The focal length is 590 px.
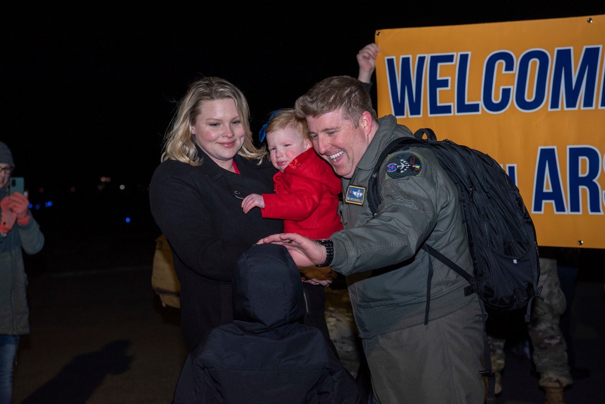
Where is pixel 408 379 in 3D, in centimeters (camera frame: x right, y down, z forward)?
(48, 80, 268)

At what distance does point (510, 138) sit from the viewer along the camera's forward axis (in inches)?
164

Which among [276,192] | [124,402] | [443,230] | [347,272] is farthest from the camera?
[124,402]

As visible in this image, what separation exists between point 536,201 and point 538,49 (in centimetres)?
105

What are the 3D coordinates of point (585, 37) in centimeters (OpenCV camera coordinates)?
(190, -110, 397)

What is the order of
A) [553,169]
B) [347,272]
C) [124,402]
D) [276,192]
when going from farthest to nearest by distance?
[124,402]
[553,169]
[276,192]
[347,272]

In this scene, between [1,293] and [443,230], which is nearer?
[443,230]

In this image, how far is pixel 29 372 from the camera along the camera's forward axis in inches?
249

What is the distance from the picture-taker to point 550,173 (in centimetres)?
405

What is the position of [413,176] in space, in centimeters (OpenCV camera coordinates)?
(45, -11, 242)

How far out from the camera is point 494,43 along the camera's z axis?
13.7ft

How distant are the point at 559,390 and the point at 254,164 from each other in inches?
130

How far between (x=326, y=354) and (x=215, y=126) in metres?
1.37

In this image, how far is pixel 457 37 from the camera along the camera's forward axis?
167 inches

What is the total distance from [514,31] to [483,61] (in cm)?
28

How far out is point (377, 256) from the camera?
7.26ft

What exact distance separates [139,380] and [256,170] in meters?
3.66

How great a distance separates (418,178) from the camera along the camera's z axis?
2.42 m

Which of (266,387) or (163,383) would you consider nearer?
(266,387)

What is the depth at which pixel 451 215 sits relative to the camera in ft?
8.52

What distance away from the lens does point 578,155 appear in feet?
13.1

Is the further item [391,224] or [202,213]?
[202,213]

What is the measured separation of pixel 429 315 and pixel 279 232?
983mm
